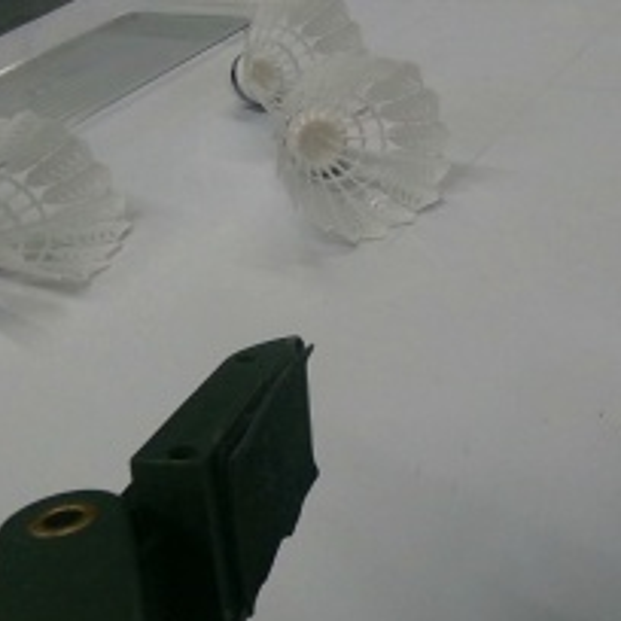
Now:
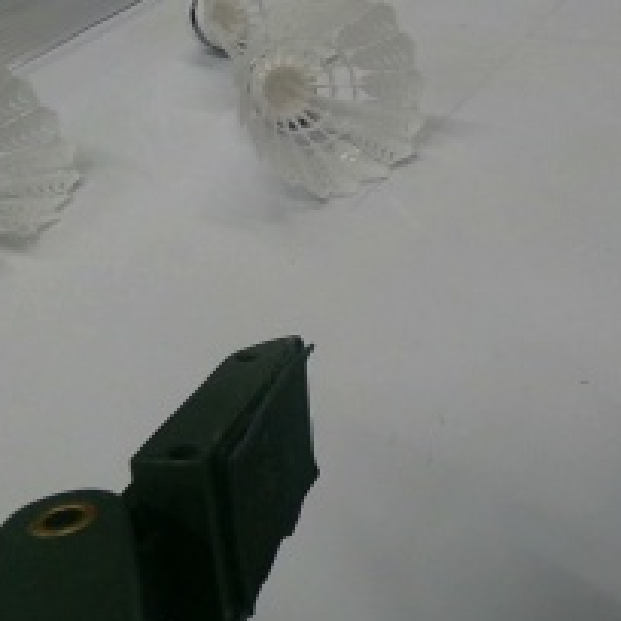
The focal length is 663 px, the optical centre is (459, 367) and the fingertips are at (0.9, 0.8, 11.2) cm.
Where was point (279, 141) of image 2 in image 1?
[313, 190]
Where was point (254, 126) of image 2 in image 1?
[289, 176]
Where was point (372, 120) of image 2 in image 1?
[400, 168]
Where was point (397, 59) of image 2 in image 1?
[422, 112]
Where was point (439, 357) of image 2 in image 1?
[459, 390]
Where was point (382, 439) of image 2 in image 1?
[401, 467]
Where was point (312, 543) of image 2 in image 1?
[325, 563]
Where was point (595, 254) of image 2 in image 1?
[610, 291]
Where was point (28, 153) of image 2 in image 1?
[83, 205]
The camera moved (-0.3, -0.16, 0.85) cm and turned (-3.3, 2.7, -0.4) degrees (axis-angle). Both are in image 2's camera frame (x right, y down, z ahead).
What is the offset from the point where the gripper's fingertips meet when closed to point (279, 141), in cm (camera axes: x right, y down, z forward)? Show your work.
Match in image 1: (313, 190)
Lens distortion: small
With the camera's turn undone = (313, 190) rotated by (3.3, -2.7, 0.4) degrees = (278, 145)
Parallax in y = 145 - 141 = 4 px, too small to triangulate
Depth by eye ~ 21.6 cm
Right of the camera = (x - centre x) * depth / focal length = (279 - 459) * 21.6 / 663 = -5.9 cm
Down from the camera = (y - centre y) * depth / focal length = (141 - 367) * 21.6 / 663 = -7.4 cm
From the fingertips = (right, down, depth) - fingertips = (-5.9, -7.4, 21.6) - (0.9, 0.8, 11.2) = (-6.8, -8.2, 10.4) cm
Between the fingers? no
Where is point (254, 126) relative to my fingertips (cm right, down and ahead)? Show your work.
Match in image 1: (289, 176)
Lens distortion: small
With the camera's turn undone = (289, 176) rotated by (3.3, -2.7, 0.4) degrees = (253, 130)
Parallax in y = 130 - 126 = 4 px, too small to triangulate
Depth by eye ~ 20.9 cm
Right of the camera = (x - centre x) * depth / focal length = (254 - 459) * 20.9 / 663 = -6.5 cm
Down from the camera = (y - centre y) * depth / focal length = (126 - 367) * 20.9 / 663 = -7.6 cm
From the fingertips = (right, down, depth) - fingertips = (-6.5, -7.6, 20.9) - (0.9, 0.8, 11.2) = (-7.4, -8.4, 9.7) cm
Between the fingers? no
